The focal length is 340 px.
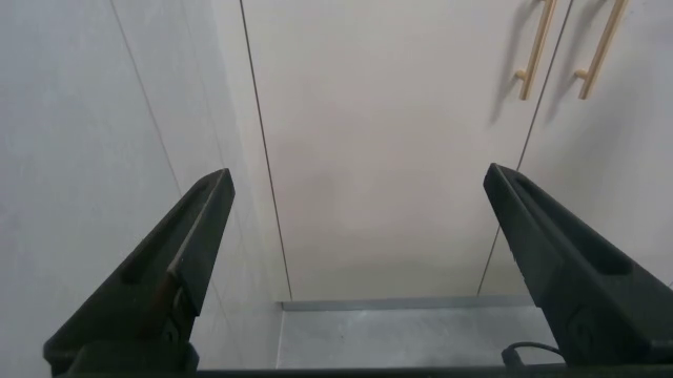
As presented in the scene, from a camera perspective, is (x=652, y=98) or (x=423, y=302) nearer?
(x=652, y=98)

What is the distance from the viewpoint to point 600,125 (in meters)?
0.511

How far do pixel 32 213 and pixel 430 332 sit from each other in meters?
0.780

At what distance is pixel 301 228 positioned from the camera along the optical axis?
1.976 ft

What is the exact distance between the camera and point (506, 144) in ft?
1.706

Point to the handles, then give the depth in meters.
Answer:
(537,47), 0.420 meters

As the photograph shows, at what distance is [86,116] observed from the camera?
185 millimetres

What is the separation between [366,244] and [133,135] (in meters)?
0.470

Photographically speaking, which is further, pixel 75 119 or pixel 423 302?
pixel 423 302

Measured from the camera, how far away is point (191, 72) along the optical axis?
318mm

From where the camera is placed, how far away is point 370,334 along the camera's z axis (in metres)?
0.773

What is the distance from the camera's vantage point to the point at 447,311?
0.824 m

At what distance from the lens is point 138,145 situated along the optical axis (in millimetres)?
232

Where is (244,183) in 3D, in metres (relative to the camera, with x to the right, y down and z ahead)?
(-0.134, -0.015, 0.511)

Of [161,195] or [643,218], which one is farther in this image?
[643,218]

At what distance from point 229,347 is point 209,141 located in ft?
0.828

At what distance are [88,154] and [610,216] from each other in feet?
2.540

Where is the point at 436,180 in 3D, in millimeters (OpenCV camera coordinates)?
(164, -21, 554)
